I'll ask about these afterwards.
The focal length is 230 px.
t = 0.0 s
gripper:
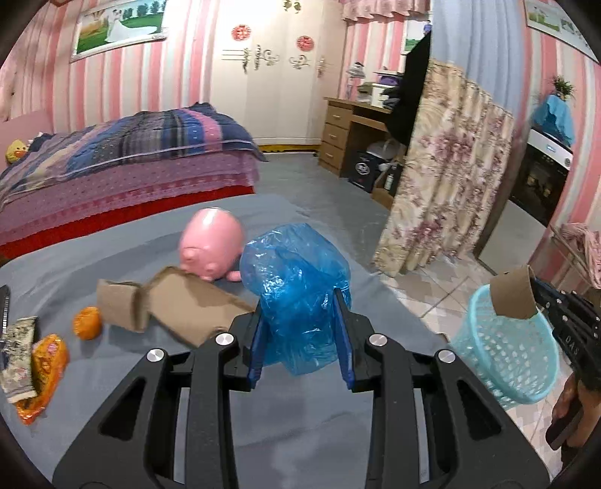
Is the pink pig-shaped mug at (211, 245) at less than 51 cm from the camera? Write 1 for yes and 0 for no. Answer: 1
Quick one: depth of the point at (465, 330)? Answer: 26.9 cm.
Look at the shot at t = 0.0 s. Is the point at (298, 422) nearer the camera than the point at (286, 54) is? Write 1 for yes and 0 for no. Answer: 1
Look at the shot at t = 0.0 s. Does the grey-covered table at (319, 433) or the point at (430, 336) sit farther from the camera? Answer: The point at (430, 336).
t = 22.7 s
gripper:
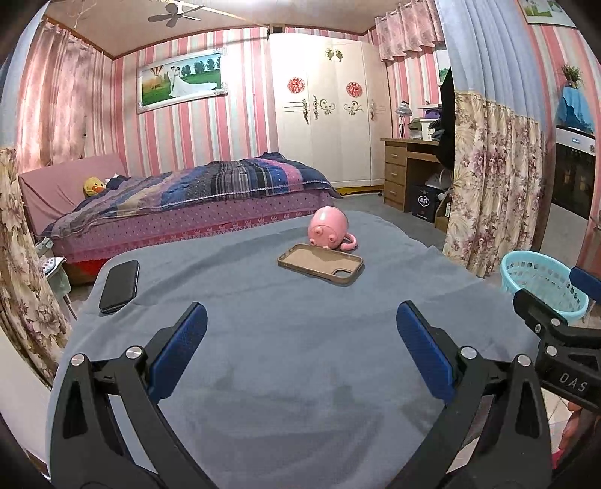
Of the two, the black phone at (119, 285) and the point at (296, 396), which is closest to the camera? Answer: The point at (296, 396).
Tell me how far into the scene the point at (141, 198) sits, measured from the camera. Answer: 115.9 cm.
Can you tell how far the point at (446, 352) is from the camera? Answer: 6.5 cm.
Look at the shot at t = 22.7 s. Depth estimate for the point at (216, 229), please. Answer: 126.6 cm.
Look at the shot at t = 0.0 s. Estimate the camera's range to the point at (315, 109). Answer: 252.5 cm.
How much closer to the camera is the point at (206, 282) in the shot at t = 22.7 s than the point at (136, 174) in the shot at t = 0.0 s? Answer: 47.4 cm.
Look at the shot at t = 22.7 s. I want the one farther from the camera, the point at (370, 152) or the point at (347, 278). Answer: The point at (370, 152).
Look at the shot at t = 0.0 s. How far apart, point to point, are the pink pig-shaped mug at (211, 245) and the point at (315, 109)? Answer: 279.0 cm.
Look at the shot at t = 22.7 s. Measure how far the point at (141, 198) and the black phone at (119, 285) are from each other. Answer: 108.4 cm.
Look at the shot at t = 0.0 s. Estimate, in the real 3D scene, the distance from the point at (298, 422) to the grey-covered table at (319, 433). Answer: 2.2 cm.
